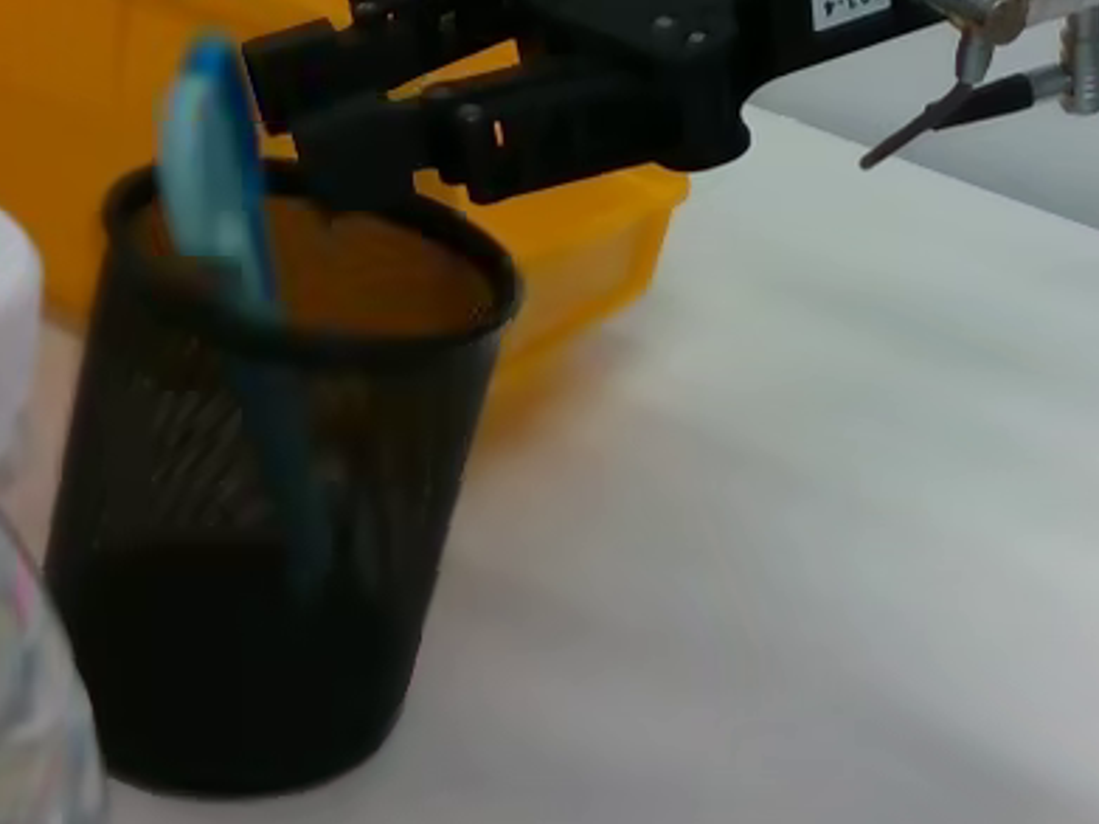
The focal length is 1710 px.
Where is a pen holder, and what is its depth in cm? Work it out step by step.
Position in the image: (237, 586)
Edge pixels: (70, 451), (449, 515)
Apparent span = sqrt((449 - 70)^2 + (515 - 451)^2) = 384 px
True span: about 7.3 cm
Distance from the camera = focal length * true span / apparent span = 1710 * 7.3 / 384 = 32.5 cm
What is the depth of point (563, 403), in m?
0.528
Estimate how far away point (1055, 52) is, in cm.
85.2
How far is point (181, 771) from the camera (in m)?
0.334
